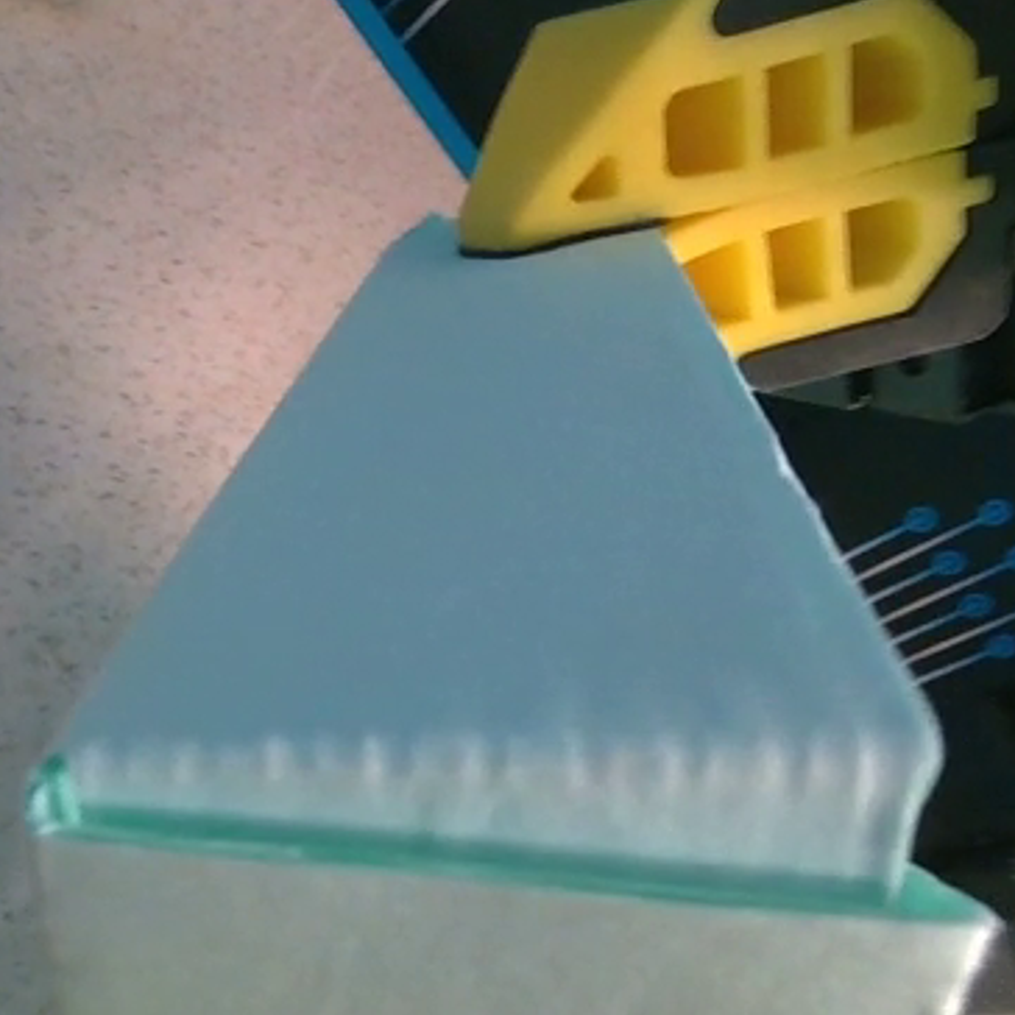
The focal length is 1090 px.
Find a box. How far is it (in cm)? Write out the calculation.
Location: (481, 681)
Edges: (37, 769), (938, 769)
Size in pixels = 938 - 37 = 901 px
Actual size ≈ 4.0 cm
Distance = focal length × actual size / size in pixels = 1090 × 4.0 / 901 = 4.8 cm
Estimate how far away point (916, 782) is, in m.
0.047
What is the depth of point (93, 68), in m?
0.390
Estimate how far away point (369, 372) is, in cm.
9.5
